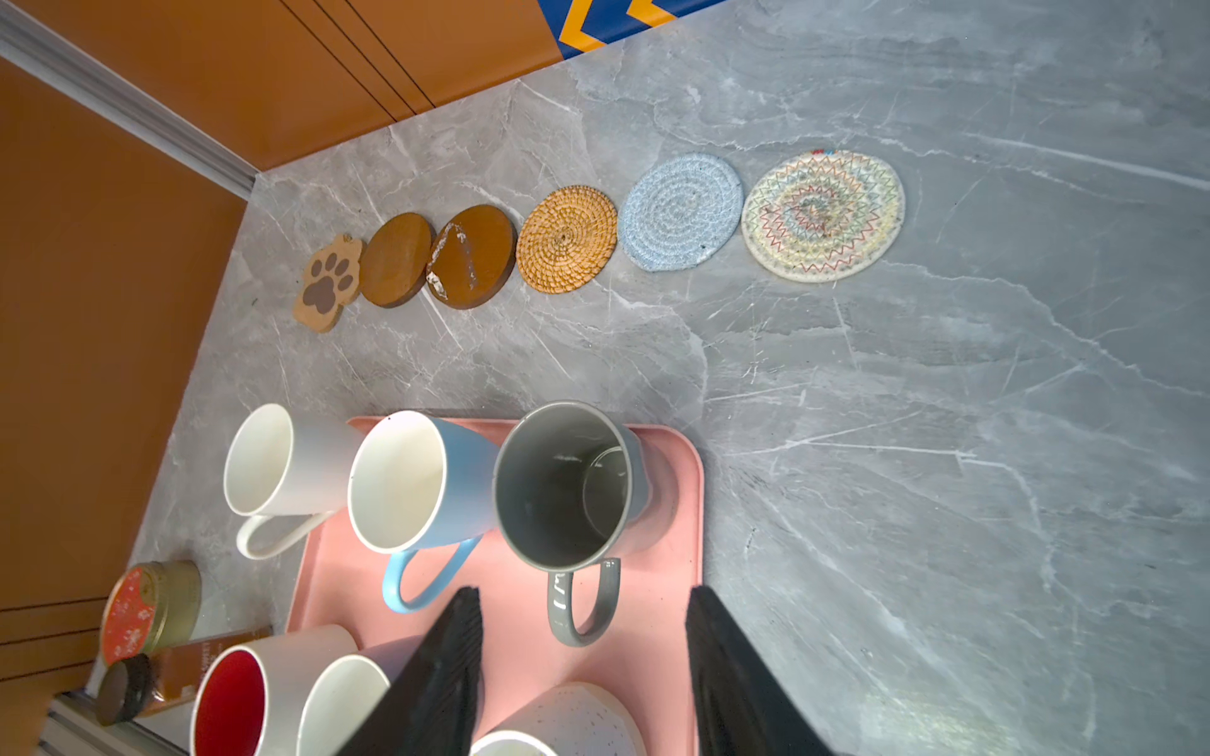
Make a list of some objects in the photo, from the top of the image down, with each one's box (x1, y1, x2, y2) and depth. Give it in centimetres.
round woven coaster: [741, 150, 905, 282], 31.4 cm
round woven coaster: [619, 153, 744, 272], 36.0 cm
round woven coaster: [516, 186, 617, 294], 40.3 cm
round wooden coaster: [427, 205, 516, 309], 43.7 cm
round wooden coaster: [360, 213, 433, 307], 48.5 cm
paw print coaster: [293, 234, 364, 333], 53.6 cm
gray mug: [493, 401, 675, 647], 31.4 cm
white mug: [224, 404, 364, 559], 37.1 cm
light blue mug: [348, 411, 499, 613], 32.2 cm
pink tray: [287, 425, 704, 756], 28.2 cm
white mug: [190, 625, 357, 756], 34.8 cm
glass bottle: [95, 626, 272, 725], 33.0 cm
white mug: [297, 636, 424, 756], 28.3 cm
white mug: [471, 683, 646, 756], 22.8 cm

